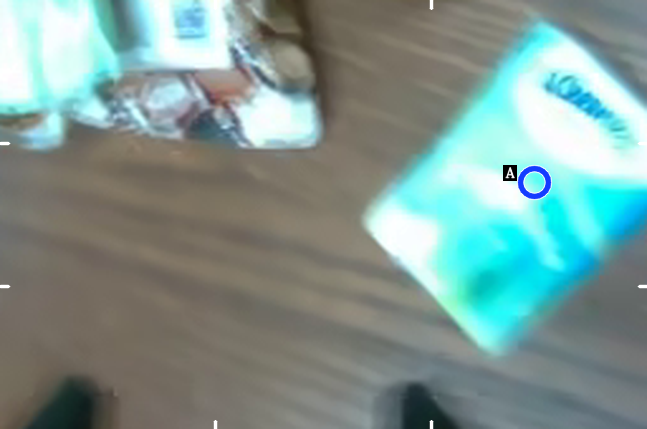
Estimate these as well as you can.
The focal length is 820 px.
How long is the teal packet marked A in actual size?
7.4cm
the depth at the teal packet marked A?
20.5cm
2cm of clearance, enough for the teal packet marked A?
No
